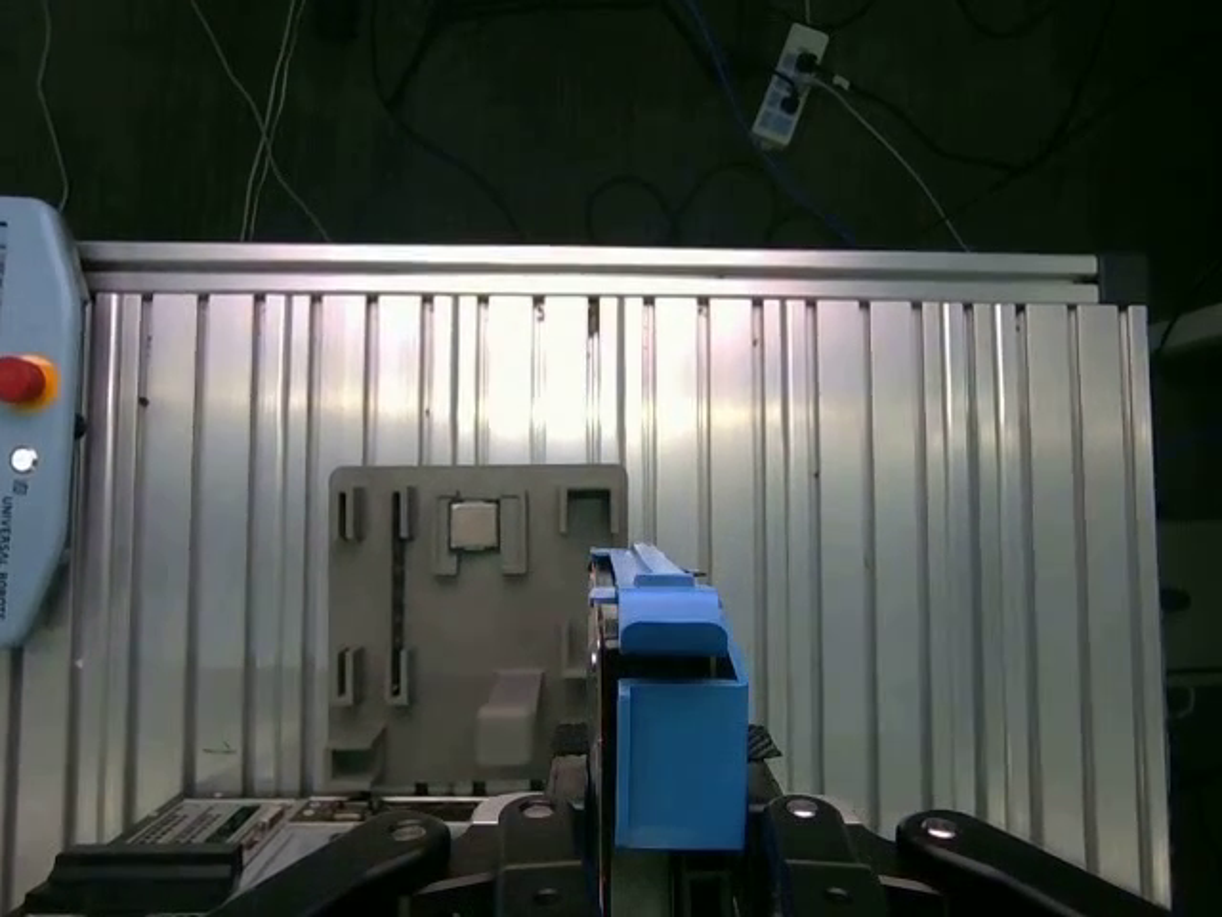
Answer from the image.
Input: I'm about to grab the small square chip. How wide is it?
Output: ~3.2 cm.
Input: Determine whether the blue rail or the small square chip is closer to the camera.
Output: The blue rail.
